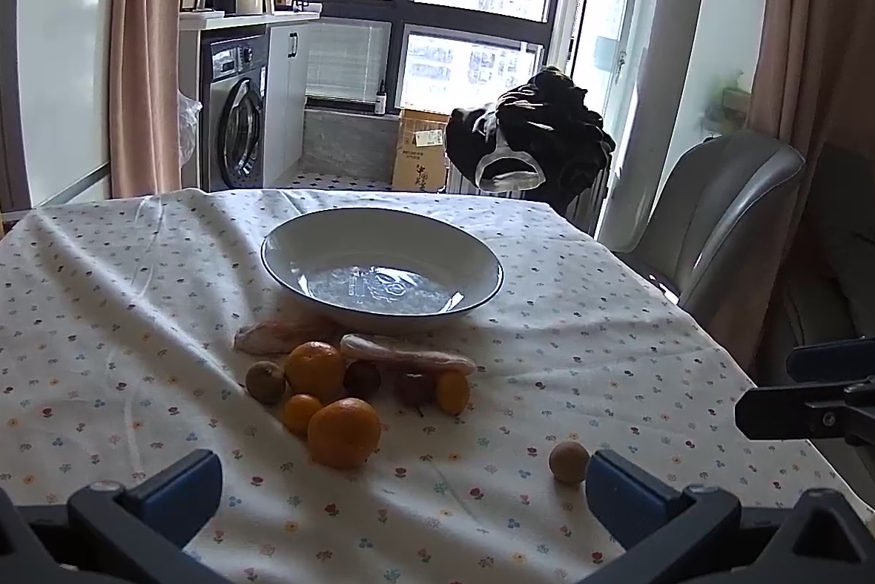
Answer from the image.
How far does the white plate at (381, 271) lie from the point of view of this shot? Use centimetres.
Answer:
50.9 centimetres
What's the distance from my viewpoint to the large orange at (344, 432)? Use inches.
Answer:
11.7 inches
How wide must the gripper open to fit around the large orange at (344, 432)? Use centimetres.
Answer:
4.1 centimetres
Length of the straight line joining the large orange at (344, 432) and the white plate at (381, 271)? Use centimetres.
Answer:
23.8 centimetres
